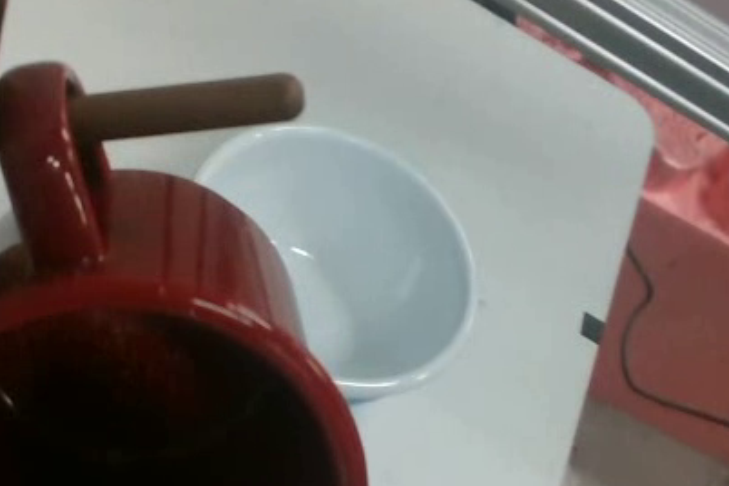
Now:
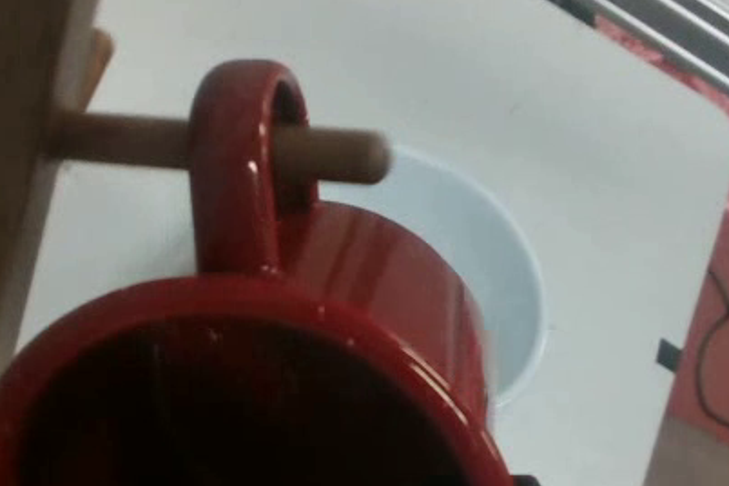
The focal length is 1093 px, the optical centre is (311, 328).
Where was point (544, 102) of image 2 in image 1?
[469, 95]
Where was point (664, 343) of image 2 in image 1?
[587, 316]
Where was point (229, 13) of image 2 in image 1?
[164, 13]
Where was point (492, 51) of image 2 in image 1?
[418, 47]
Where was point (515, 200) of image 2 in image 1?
[444, 187]
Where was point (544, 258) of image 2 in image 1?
[473, 241]
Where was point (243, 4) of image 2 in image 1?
[178, 4]
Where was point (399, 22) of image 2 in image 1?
[329, 20]
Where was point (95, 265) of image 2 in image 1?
hidden
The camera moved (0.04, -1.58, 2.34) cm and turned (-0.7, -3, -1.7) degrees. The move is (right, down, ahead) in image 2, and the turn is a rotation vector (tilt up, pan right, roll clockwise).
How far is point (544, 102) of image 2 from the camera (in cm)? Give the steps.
In image 1: (469, 95)
Lens distortion: small
Without the rotation = (469, 95) rotated by (0.7, 3, 1.7) degrees = (536, 84)
Disparity in y = 84 - 102 = -18 px
Pixels from centre = 84 - 328 = -244 px
Depth = (focal length * move down - pixels from centre * move ahead) / disparity = (1093 * (-1.58) - (-244) * 2.34) / (-18) = (-1726.94 - (-570.96)) / (-18) = -1155.98 / (-18) = 64.2 cm
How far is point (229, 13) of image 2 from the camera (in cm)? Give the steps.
In image 1: (164, 13)
Lens distortion: small
Without the rotation = (164, 13) rotated by (0.7, 3, 1.7) degrees = (231, -3)
Disparity in y = -3 - 13 = -16 px
Pixels from centre = -3 - 328 = -331 px
Depth = (focal length * move down - pixels from centre * move ahead) / disparity = (1093 * (-1.58) - (-331) * 2.34) / (-16) = (-1726.94 - (-774.54)) / (-16) = -952.4 / (-16) = 59.5 cm
